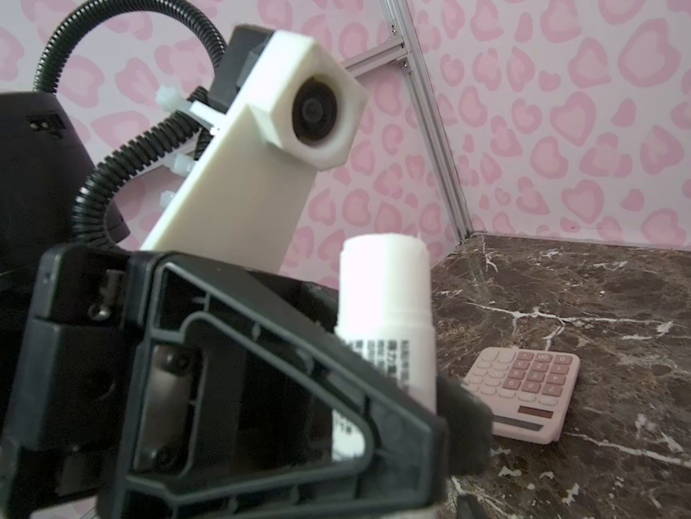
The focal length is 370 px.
If only the left half of the picture were blacked out, would the pink calculator at (524,393) be mostly blacked out too? Format: JSON -> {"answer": "no"}
Suppose a cable pulls the white glue stick at (383,313) and the pink calculator at (524,393) toward the lens at the same speed. Does the pink calculator at (524,393) arrive first? Format: JSON -> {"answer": "no"}
If the pink calculator at (524,393) were pushed sideways toward the image's middle, would it go left or right? Format: JSON -> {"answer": "left"}
Suppose the white glue stick at (383,313) were placed in the pink calculator at (524,393)'s spot. Would it appear larger in the camera image than it does now? Format: JSON -> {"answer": "no"}
